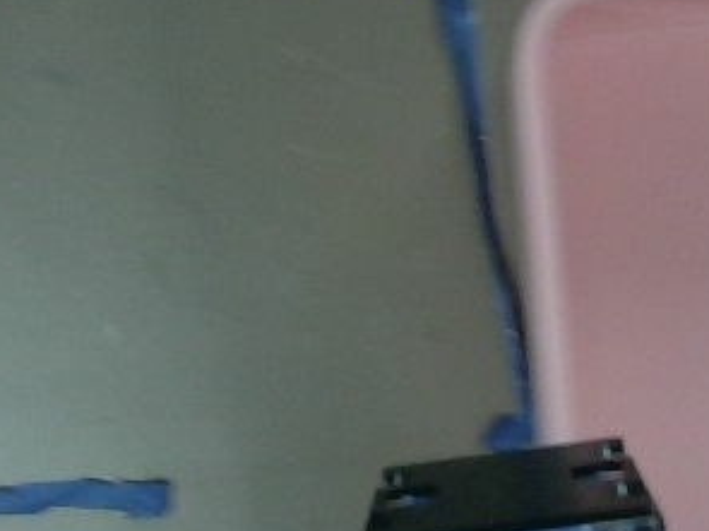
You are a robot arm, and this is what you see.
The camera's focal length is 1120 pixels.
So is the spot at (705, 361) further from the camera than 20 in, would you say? no
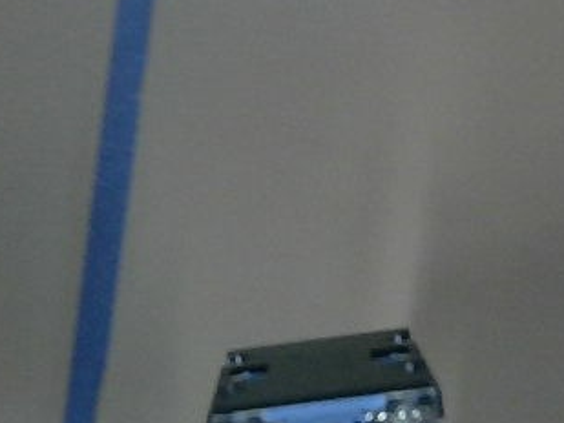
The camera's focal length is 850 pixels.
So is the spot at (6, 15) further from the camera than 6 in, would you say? yes
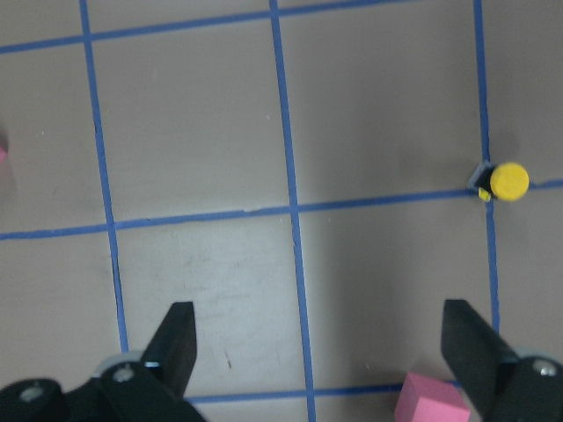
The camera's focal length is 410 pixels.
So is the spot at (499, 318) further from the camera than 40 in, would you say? no
